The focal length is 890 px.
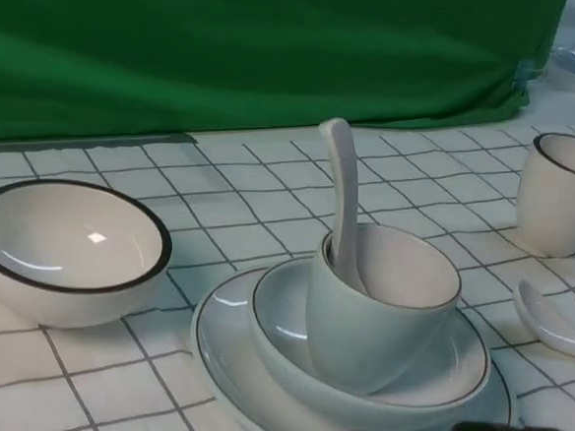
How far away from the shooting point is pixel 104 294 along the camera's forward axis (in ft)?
1.430

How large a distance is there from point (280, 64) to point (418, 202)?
16.6 centimetres

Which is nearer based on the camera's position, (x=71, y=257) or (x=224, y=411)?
(x=224, y=411)

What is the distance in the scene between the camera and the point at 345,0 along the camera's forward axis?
0.767 m

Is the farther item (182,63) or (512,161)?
(512,161)

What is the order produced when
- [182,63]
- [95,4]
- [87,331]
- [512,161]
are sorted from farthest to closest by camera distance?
[512,161] → [182,63] → [95,4] → [87,331]

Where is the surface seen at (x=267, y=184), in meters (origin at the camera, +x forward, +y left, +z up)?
(0.689, 0.016, 0.024)

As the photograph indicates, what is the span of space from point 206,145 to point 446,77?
0.897 feet

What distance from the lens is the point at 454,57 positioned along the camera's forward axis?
86.5 cm

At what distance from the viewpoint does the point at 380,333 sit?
441mm

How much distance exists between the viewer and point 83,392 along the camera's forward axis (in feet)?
1.466

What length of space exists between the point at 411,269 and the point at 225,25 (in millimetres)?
316

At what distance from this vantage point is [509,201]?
2.518 feet

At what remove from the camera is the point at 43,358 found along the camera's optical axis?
0.460 metres

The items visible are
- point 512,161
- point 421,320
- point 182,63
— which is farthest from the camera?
point 512,161

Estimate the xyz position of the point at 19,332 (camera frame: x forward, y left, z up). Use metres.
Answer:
(0.472, 0.146, -0.064)

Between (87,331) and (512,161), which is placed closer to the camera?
(87,331)

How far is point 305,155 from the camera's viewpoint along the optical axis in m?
0.749

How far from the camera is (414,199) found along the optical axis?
72.9 centimetres

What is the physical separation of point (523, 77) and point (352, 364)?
0.555 m

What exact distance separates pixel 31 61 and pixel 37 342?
0.830ft

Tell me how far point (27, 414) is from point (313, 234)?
10.93 inches

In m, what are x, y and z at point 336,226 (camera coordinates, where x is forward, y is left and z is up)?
(0.465, -0.025, -0.006)
